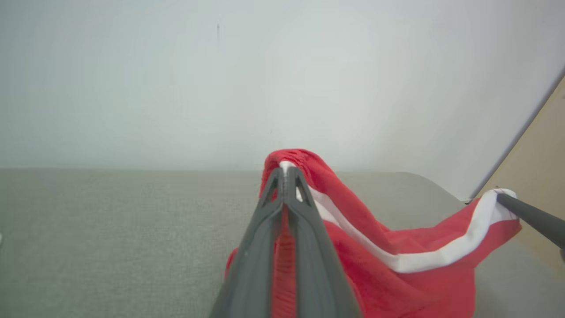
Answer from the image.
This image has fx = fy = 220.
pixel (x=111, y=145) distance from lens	45.0 centimeters.
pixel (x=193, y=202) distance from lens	34.5 centimeters.
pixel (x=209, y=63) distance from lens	44.2 centimeters.
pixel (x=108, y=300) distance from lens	19.7 centimeters.
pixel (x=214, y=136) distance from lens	52.1 centimeters.
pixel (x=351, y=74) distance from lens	56.5 centimeters.
